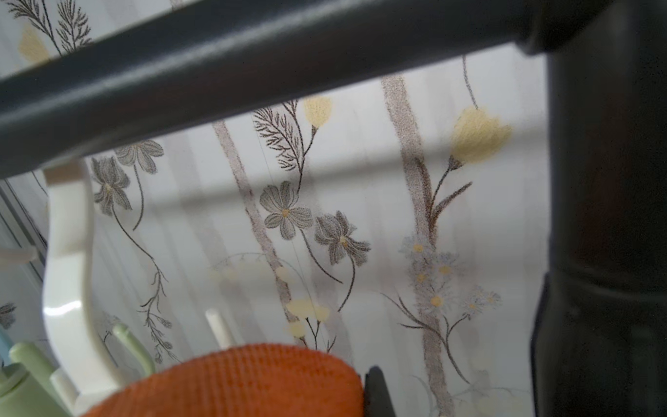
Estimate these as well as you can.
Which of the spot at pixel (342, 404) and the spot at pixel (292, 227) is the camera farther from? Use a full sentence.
Given the spot at pixel (342, 404) and the spot at pixel (292, 227), the farther one from the lens is the spot at pixel (292, 227).
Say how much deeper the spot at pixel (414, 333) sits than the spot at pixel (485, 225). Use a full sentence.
Subtracting the depth of the spot at pixel (485, 225) from that of the spot at pixel (414, 333) gives 10.7 centimeters.
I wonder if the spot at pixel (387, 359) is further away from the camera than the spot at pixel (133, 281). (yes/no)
No.
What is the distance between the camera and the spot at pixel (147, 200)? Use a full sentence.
The estimated depth of the spot at pixel (147, 200) from the camera is 65.6 centimeters.
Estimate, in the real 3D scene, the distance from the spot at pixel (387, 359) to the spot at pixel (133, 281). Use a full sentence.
The actual distance between the spot at pixel (387, 359) and the spot at pixel (133, 281) is close to 56.4 centimeters.
